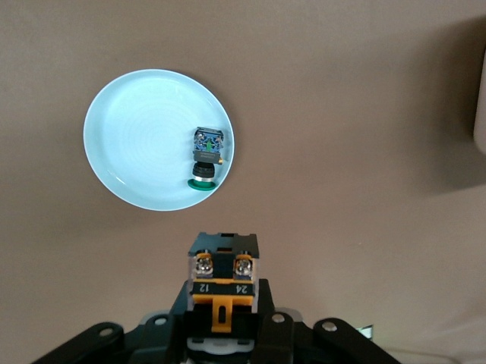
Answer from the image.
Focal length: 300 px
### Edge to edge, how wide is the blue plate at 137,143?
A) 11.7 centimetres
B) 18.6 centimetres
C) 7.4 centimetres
B

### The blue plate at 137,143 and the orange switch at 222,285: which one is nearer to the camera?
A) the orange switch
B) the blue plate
A

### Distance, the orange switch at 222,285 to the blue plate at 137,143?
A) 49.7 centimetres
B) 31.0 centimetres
B

